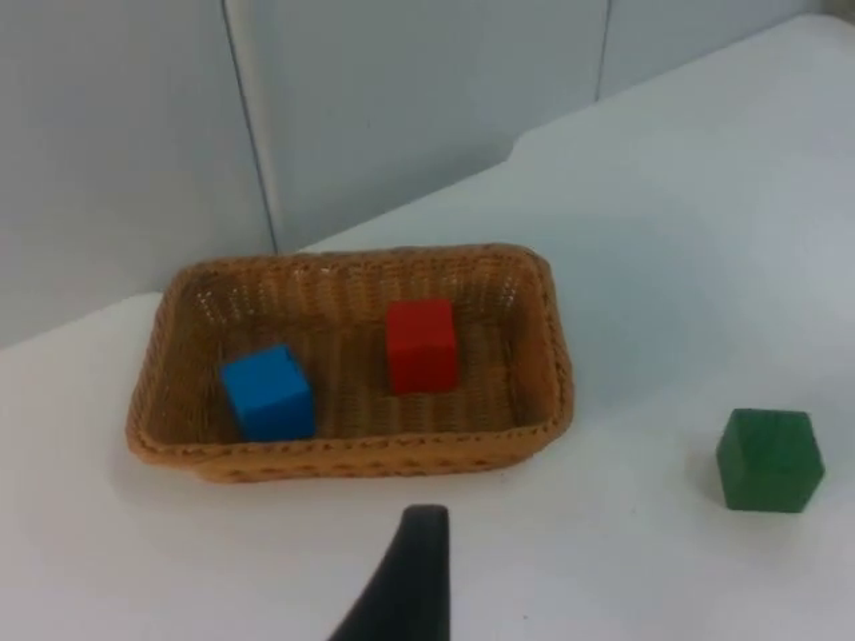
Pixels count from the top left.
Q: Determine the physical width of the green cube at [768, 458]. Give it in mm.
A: Best guess: 68 millimeters.
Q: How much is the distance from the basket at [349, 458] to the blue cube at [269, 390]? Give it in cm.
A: Around 7.9 centimeters, point to point.
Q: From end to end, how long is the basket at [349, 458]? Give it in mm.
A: Around 293 millimeters, longest side.
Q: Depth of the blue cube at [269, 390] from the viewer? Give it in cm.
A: That's 55.1 centimeters.
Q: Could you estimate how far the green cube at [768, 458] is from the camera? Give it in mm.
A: The depth is 522 millimeters.
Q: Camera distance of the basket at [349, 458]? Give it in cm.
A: Its depth is about 51.5 centimeters.
